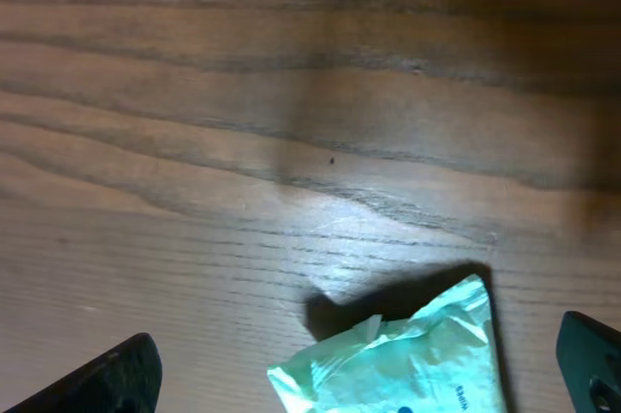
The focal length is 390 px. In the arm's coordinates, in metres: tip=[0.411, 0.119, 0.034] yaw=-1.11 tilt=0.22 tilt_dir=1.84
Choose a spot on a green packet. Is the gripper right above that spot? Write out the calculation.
Green packet: pixel (400, 376)
Spot straight below the gripper: (375, 268)
Error right in the picture ~ 0.013 m
Error up in the picture ~ -0.024 m
Picture right, in the arm's axes = (cos(yaw), sin(yaw)) = (cos(-1.11), sin(-1.11)) = (0.445, -0.896)
Picture up, in the arm's axes = (-sin(yaw), cos(yaw)) = (0.896, 0.445)
Move = error right * picture right + error up * picture up = 0.013 * (0.445, -0.896) + (-0.024) * (0.896, 0.445) = (-0.016, -0.022) m
Goal = tip + move = (0.411, 0.119) + (-0.016, -0.022) = (0.395, 0.097) m
Distance to move = sqrt((-0.016)**2 + (-0.022)**2) = 0.027 m
Lined up (within 0.02 m)? 0.027 >= 0.02, so no
